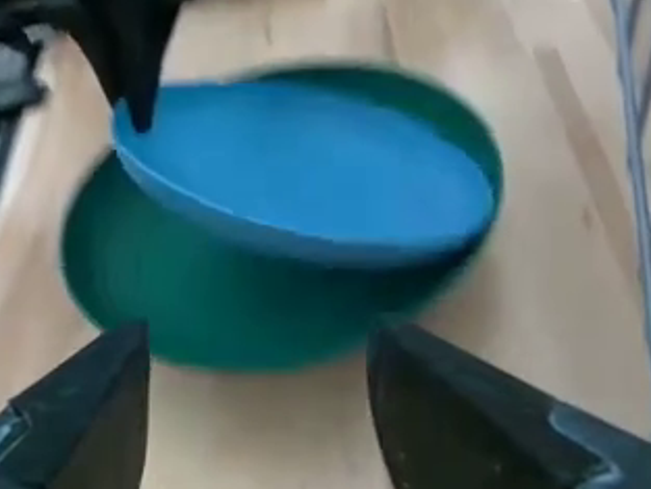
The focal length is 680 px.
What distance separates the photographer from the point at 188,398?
0.372 meters

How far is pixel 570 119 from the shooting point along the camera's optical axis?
1.475 ft

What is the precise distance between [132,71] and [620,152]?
11.22 inches

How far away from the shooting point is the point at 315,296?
15.04 inches

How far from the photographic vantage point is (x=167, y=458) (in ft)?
1.154

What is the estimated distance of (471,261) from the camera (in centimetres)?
35.8

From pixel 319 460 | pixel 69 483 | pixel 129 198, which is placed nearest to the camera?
pixel 69 483

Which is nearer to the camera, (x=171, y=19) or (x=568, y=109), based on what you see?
(x=171, y=19)

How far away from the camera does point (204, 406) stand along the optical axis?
0.368 m

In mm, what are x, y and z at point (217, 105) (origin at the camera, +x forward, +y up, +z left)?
(420, 88, 69)

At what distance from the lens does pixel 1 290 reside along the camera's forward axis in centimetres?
44.0

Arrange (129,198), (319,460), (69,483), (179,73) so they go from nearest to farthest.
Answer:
(69,483) < (319,460) < (129,198) < (179,73)

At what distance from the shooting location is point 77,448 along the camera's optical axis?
2.46 inches

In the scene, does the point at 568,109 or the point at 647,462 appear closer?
the point at 647,462

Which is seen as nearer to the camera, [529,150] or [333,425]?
[333,425]

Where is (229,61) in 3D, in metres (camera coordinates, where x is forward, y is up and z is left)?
(0.548, 0.150, 0.079)

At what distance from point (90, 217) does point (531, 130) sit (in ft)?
0.922

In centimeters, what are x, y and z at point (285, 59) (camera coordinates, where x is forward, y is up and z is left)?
(53.6, 14.6, 3.3)

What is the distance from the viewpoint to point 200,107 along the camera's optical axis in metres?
0.414

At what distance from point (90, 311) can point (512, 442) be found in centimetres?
33.4

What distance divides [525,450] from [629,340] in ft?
1.043

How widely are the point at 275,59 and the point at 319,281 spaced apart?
22.9cm

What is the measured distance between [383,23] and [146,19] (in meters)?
0.248
